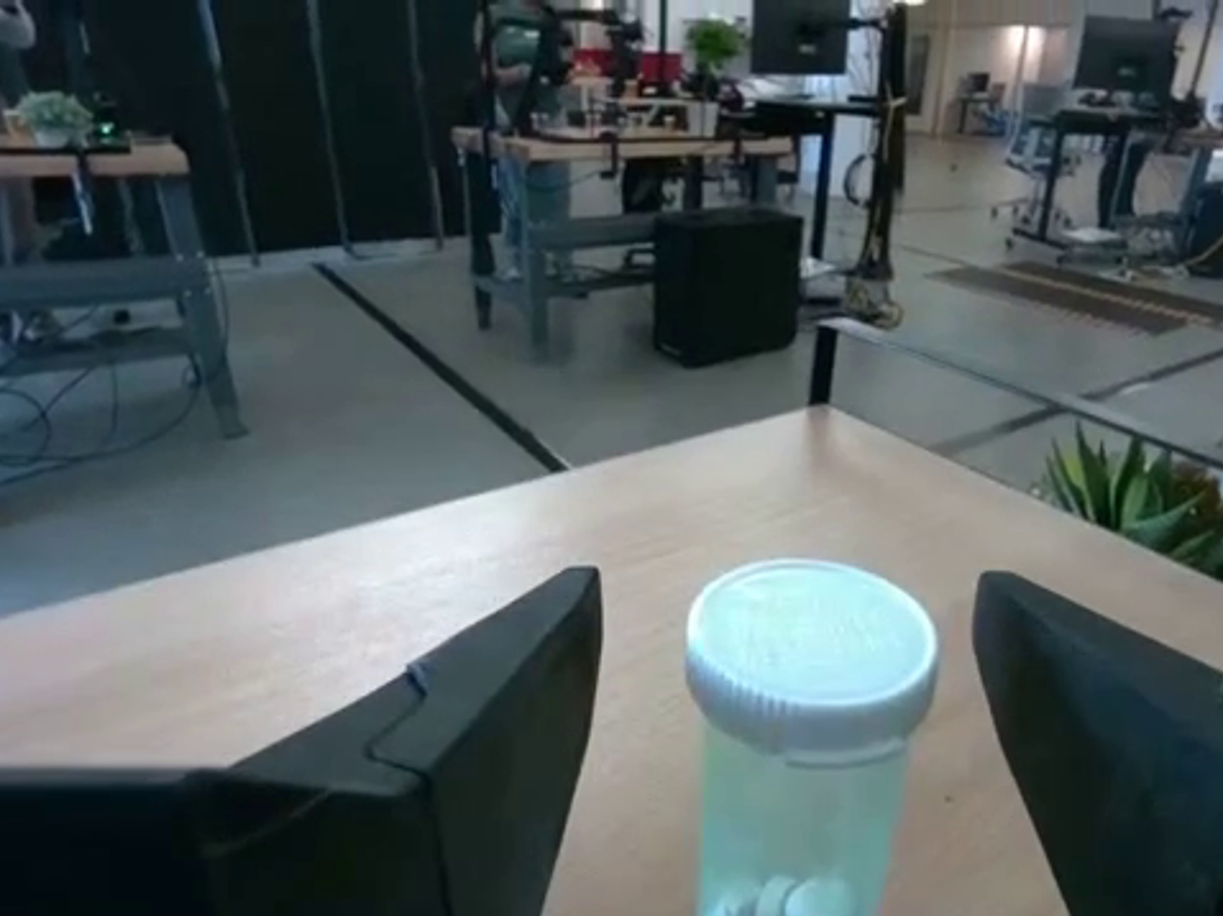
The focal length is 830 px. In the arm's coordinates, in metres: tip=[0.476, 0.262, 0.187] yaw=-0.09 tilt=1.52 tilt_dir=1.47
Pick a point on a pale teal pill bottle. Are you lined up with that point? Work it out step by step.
Pale teal pill bottle: pixel (812, 648)
Spot straight below the gripper: (781, 861)
Error right in the picture ≈ -0.002 m
Error up in the picture ≈ -0.022 m, after correcting for the viewing angle (in raw pixels, the point is above the landing spot)
Picture right, in the arm's axes = (cos(yaw), sin(yaw)) = (cos(-0.09), sin(-0.09)) = (0.996, -0.090)
Picture up, in the arm's axes = (-sin(yaw), cos(yaw)) = (0.090, 0.996)
Move = error right * picture right + error up * picture up = -0.002 * (0.996, -0.090) + (-0.022) * (0.090, 0.996) = (-0.004, -0.022) m
Target = tip + move = (0.476, 0.262) + (-0.004, -0.022) = (0.472, 0.240) m
Distance to move = sqrt((-0.004)^2 + (-0.022)^2) = 0.022 m
Lined up (within 0.02 m)? 0.022 >= 0.02, so no
